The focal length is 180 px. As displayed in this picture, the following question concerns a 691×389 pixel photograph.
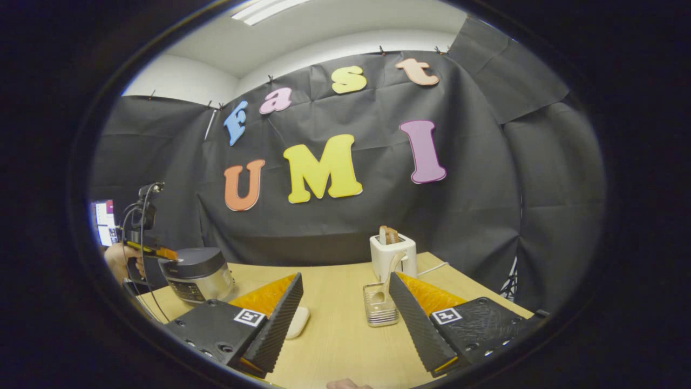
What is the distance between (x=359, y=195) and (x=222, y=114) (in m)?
1.34

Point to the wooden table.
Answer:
(335, 346)

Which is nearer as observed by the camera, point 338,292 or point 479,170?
point 338,292

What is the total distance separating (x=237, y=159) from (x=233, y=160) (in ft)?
0.14

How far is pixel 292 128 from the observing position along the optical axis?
822mm

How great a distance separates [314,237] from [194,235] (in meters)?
0.94

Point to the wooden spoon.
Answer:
(387, 278)

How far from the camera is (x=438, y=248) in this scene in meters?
0.71

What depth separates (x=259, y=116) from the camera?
0.89 m

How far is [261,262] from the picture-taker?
2.913ft

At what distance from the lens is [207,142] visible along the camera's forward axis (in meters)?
0.98

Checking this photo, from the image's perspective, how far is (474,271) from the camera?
1.968 feet

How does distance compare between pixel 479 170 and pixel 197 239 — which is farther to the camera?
pixel 197 239

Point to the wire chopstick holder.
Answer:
[380,308]

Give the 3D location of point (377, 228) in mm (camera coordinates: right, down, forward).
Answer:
(151, 87, 733)

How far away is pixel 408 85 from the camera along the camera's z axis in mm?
644

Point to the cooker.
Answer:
(197, 273)

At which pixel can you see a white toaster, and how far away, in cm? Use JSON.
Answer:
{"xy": [389, 252], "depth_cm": 48.7}

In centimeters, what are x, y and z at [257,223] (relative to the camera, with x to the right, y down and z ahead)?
(-44.1, 8.0, 86.0)

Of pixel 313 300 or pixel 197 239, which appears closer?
pixel 313 300

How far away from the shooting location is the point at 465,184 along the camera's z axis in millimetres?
621

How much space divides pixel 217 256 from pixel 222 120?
3.980ft
